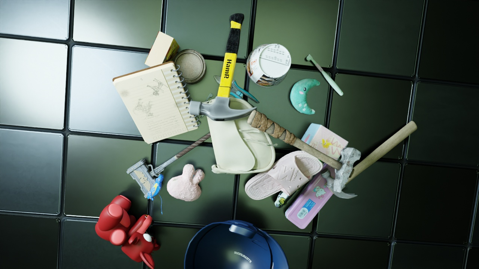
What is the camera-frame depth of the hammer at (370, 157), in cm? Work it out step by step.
Edges: (411, 121), (337, 197)
Actual size parallel to the image plane ≈ 31.3 cm
Size in pixels = sqrt((411 - 337)^2 + (197 - 121)^2) = 106 px
Focal length ≈ 340 px
Depth = focal length * actual size / size in pixels = 340 * 31.3 / 106 = 100.4 cm
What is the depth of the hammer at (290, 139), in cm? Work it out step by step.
Edges: (248, 116), (352, 172)
Actual size parallel to the image plane ≈ 30.2 cm
Size in pixels = sqrt((352 - 248)^2 + (172 - 116)^2) = 118 px
Depth = focal length * actual size / size in pixels = 340 * 30.2 / 118 = 87.0 cm
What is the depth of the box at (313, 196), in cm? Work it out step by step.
Edges: (334, 169), (291, 222)
Actual size parallel to the image plane ≈ 20.3 cm
Size in pixels = sqrt((334 - 291)^2 + (222 - 169)^2) = 68 px
Depth = focal length * actual size / size in pixels = 340 * 20.3 / 68 = 101.5 cm
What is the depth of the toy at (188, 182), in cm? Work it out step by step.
Edges: (166, 189), (201, 189)
Actual size parallel to the image plane ≈ 9.8 cm
Size in pixels = 201 - 166 = 35 px
Depth = focal length * actual size / size in pixels = 340 * 9.8 / 35 = 95.2 cm
